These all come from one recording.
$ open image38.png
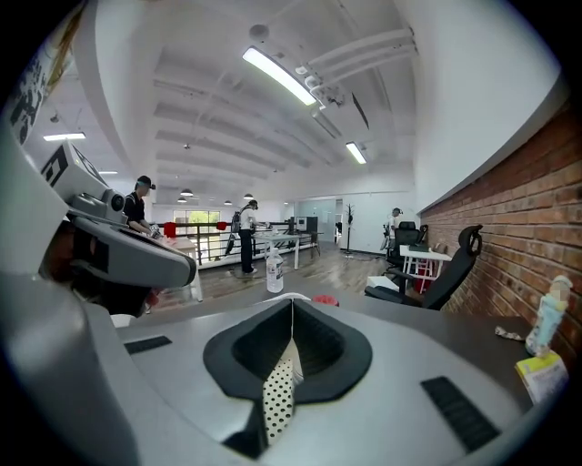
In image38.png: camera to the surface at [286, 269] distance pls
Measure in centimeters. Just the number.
307

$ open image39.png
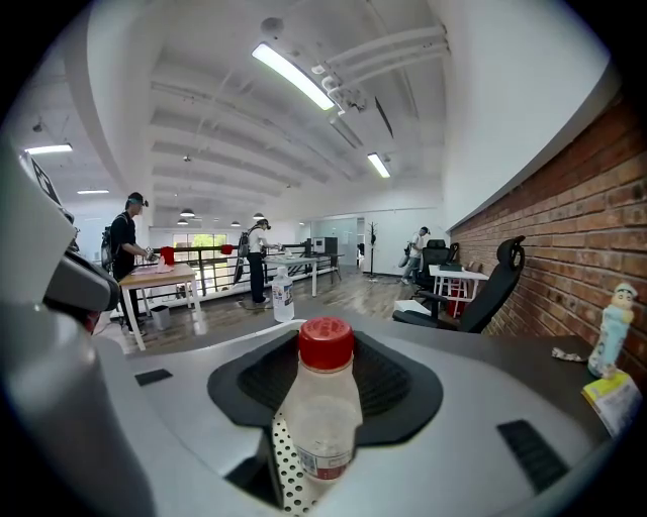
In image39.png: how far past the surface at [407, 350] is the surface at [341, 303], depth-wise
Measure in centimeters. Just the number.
232

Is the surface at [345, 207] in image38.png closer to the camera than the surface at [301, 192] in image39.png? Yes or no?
yes

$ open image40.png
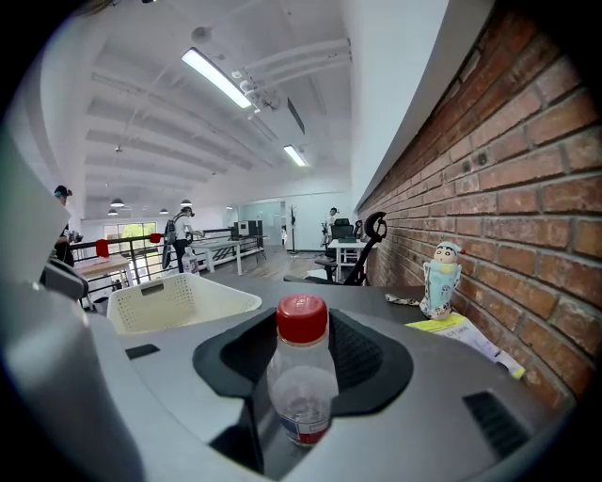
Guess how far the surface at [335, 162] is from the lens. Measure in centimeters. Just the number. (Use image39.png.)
404

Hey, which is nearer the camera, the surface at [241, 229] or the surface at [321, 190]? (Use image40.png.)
surface at [241, 229]

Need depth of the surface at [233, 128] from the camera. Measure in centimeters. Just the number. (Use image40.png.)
276

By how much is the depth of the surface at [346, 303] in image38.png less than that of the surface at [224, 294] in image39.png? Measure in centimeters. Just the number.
225

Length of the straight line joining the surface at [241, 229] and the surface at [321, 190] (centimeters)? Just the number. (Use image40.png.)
296

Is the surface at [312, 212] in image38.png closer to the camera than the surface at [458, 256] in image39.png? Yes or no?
no

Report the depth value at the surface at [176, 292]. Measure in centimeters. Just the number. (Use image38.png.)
162

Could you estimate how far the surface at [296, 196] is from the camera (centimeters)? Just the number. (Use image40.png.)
511

